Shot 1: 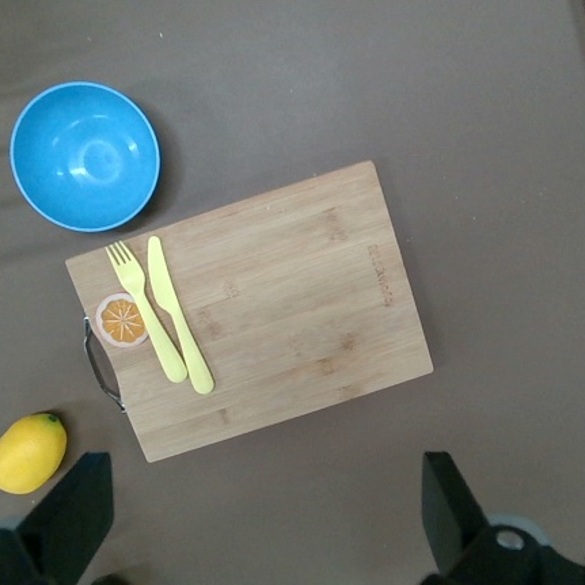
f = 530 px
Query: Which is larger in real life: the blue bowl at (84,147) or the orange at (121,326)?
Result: the blue bowl
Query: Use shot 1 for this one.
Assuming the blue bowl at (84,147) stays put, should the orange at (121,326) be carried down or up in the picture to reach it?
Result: up
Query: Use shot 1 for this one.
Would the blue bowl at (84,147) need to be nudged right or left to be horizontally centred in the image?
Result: right
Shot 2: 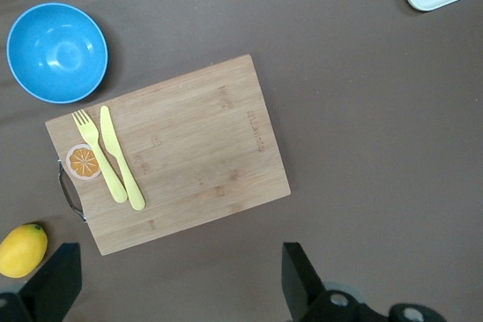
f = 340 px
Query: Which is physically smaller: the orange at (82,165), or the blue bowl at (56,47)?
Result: the orange
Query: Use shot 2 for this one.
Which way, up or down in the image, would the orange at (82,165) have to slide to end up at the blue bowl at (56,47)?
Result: up
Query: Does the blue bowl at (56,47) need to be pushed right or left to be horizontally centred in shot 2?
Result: right
